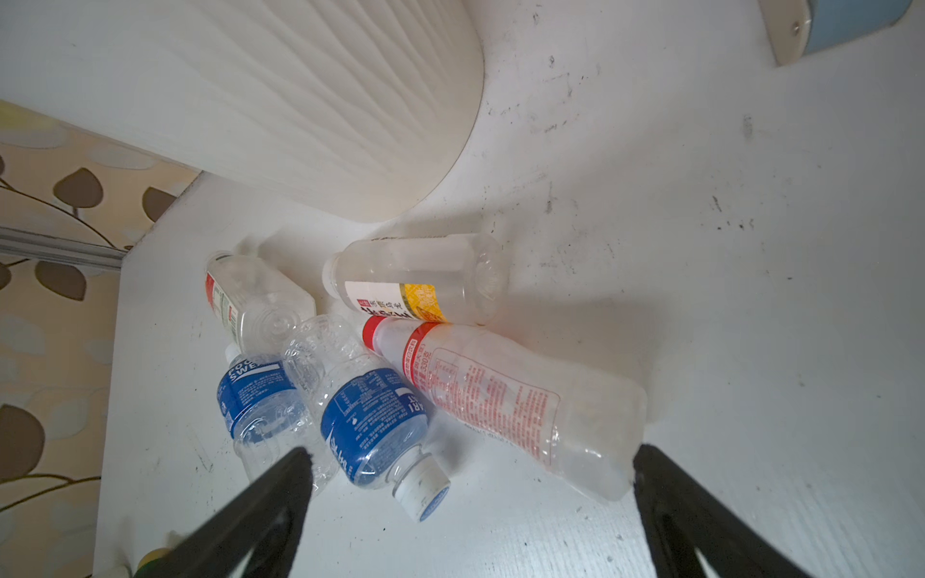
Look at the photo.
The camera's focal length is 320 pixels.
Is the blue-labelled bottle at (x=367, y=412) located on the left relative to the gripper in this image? yes
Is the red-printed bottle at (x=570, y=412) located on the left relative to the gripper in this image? no
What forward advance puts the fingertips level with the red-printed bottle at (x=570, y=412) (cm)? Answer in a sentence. Moving straight along its axis, the tool tip reaches the level of the red-printed bottle at (x=570, y=412) after 4.3 cm.
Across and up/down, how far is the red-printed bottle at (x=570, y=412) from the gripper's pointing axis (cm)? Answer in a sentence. The alignment correction needed for the red-printed bottle at (x=570, y=412) in the gripper's own frame is 4.5 cm right and 2.8 cm down.
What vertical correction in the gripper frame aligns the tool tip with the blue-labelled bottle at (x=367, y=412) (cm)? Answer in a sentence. For the arm to point straight at the blue-labelled bottle at (x=367, y=412), its up/down shift in the gripper's frame is 7.9 cm down.
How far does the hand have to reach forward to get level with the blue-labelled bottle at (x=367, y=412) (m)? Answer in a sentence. Depth-wise, along the approach, the blue-labelled bottle at (x=367, y=412) lies in front of the fingers by 0.091 m.
